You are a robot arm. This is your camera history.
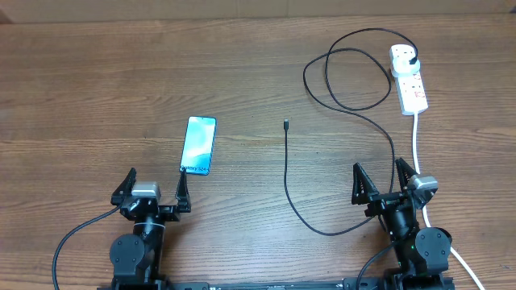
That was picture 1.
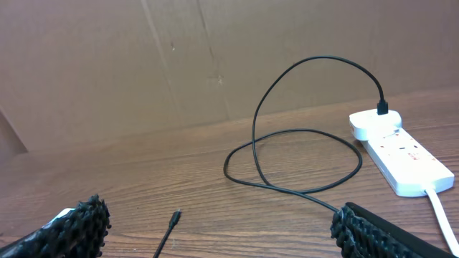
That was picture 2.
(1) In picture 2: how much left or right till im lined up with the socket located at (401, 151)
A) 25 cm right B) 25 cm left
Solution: A)
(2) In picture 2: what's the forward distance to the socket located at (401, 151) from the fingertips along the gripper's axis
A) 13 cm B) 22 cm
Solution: B)
